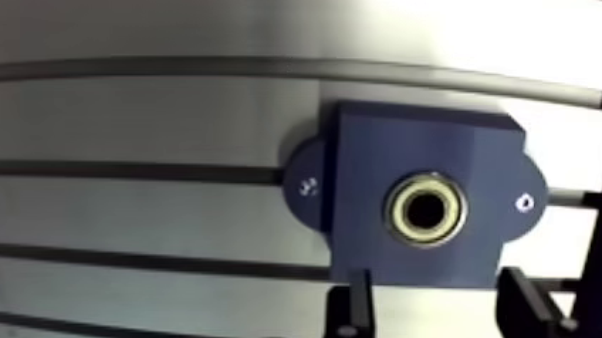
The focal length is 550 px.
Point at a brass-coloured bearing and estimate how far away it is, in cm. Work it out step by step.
Position in the image: (425, 212)
Endpoints: (385, 209), (466, 209)
Size in pixels = 466 - 385 = 81 px
Physical size ≈ 3.4 cm
Distance = focal length * physical size / size in pixels = 550 * 3.4 / 81 = 23.1 cm
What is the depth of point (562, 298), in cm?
27.4
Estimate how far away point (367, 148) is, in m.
0.21
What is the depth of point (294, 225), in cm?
25.4
